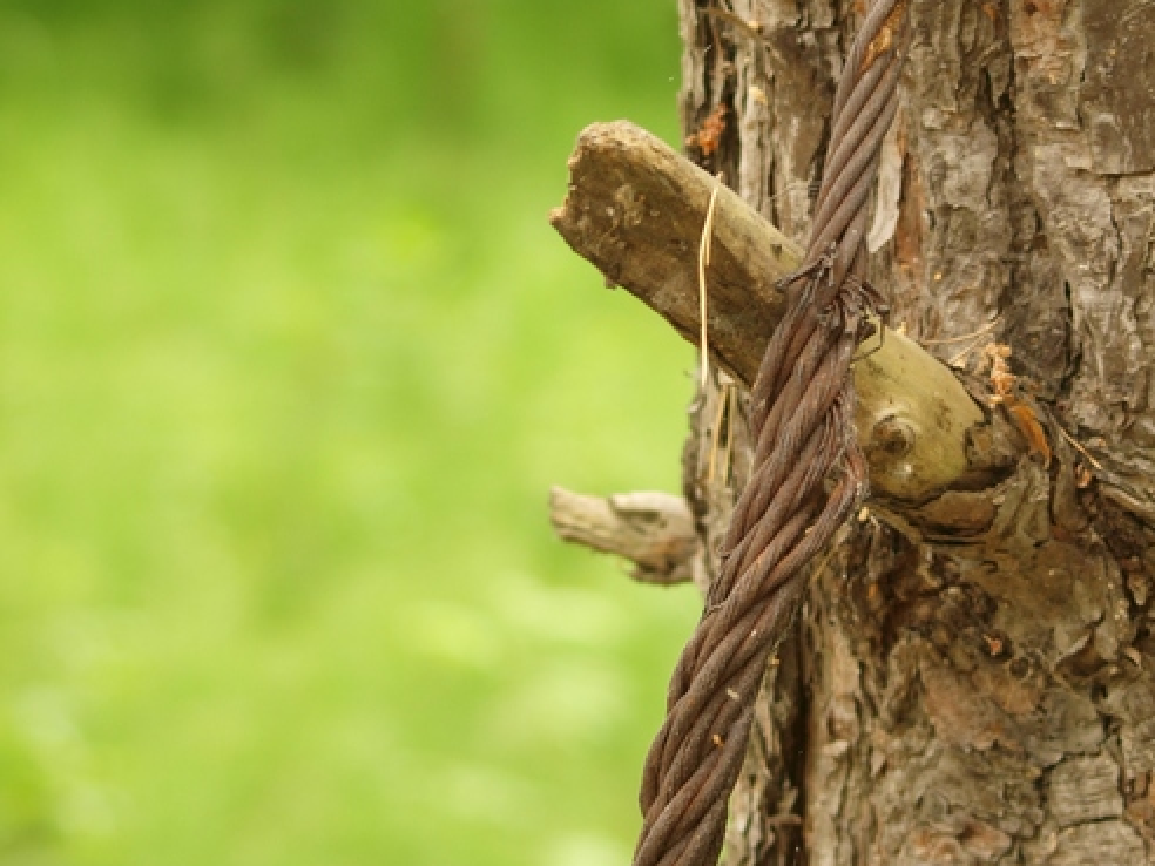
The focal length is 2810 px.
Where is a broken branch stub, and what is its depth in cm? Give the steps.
Position in the image: (747, 303)
Opposite edges: (573, 158), (991, 482)
Apparent span = √((991 - 573)² + (482 - 158)²) = 529 px
Physical span ≈ 12.6 cm
Depth = focal length × physical span / apparent span = 2810 × 12.6 / 529 = 66.9 cm
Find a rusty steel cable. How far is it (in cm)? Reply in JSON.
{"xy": [752, 585], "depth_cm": 65.0}
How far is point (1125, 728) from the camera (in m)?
0.735
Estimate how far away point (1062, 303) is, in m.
0.723
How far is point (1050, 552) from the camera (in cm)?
71.9
